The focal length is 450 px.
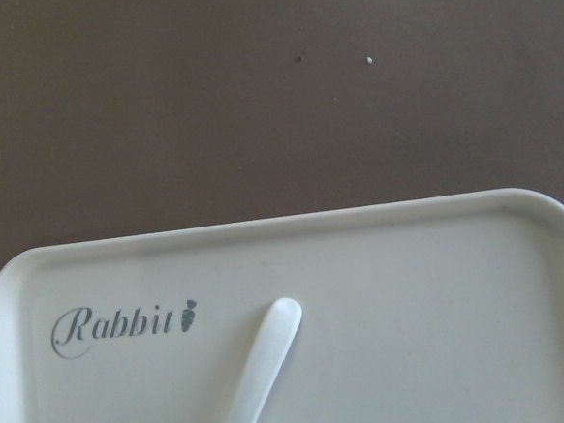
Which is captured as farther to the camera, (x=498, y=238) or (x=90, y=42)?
(x=90, y=42)

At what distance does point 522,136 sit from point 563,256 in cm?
5.9

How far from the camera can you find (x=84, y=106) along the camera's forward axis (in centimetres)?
26.2

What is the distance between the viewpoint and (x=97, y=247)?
247 mm

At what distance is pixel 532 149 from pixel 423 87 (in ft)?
0.196

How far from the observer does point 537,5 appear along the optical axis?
21.8 cm

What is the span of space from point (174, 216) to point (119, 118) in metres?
0.067

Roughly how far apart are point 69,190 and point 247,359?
14.1 centimetres

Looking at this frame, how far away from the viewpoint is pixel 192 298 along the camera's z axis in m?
0.239

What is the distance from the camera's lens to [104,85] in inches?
10.27

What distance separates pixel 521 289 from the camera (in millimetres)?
209

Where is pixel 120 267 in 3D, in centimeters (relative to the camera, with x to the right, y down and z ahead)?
(-8.9, 3.1, 24.8)

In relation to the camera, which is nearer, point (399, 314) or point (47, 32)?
point (399, 314)

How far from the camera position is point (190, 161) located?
0.247 m

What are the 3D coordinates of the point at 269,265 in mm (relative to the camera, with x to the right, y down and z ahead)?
(-6, 28, 233)

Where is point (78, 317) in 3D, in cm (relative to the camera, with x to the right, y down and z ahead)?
(-11.3, 5.9, 25.0)

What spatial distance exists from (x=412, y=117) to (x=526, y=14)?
0.246ft

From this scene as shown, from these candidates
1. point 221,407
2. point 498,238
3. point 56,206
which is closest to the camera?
point 498,238

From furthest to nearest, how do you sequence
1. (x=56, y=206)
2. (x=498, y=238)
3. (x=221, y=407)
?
(x=56, y=206), (x=221, y=407), (x=498, y=238)

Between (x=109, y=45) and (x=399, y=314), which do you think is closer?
(x=399, y=314)

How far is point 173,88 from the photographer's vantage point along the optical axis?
0.827 ft

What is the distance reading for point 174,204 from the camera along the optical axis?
247mm

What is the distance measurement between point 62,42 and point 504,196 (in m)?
0.261
